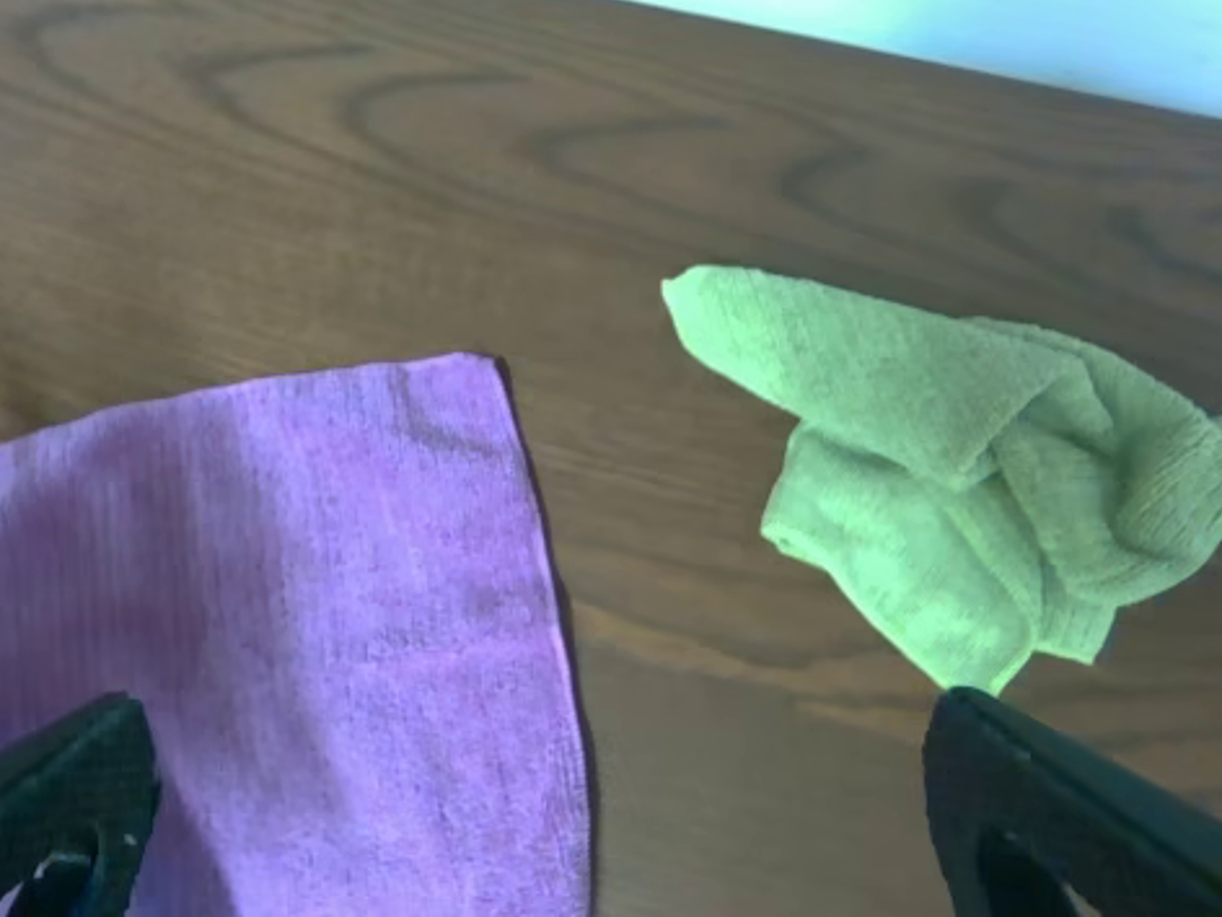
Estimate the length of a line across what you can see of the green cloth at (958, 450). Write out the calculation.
Actual size: about 21.5 cm
Edge pixels: (745, 270), (1135, 599)
Size in pixels = sqrt((1135 - 745)^2 + (599 - 270)^2) = 510 px
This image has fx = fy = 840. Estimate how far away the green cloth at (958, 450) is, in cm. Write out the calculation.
Distance = focal length * actual size / size in pixels = 840 * 21.5 / 510 = 35.4 cm
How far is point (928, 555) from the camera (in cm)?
37.2
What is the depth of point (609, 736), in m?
0.371
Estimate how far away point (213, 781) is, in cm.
36.9
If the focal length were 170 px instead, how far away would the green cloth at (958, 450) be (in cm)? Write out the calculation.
Distance = focal length * actual size / size in pixels = 170 * 21.5 / 510 = 7.2 cm
